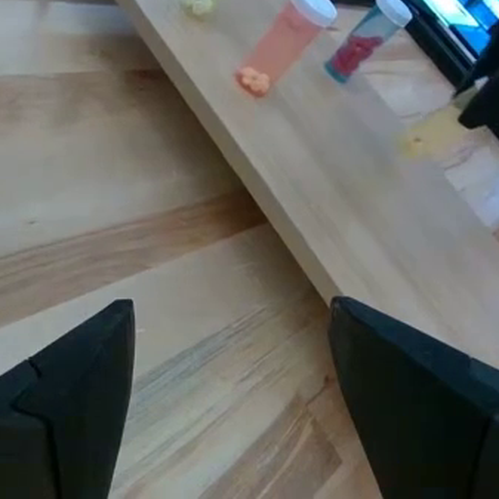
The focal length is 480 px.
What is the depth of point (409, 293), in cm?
26.5
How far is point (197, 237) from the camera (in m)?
0.273
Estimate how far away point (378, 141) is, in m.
0.341
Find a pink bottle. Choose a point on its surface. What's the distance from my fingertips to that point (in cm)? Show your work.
Where the fingertips would meet: pixel (232, 320), depth ≈ 11.0 cm
Pink bottle: pixel (307, 15), depth ≈ 25.1 cm
Ahead = object depth - fingertip depth = 25.1 - 11.0 = 14.1 cm
Right of the fingertips ≈ 5.3 cm
Down from the fingertips ≈ -13.5 cm
Total distance = √(ahead² + right² + down²) = √(14.1² + 5.3² + (-13.5)²) = 20.2 cm
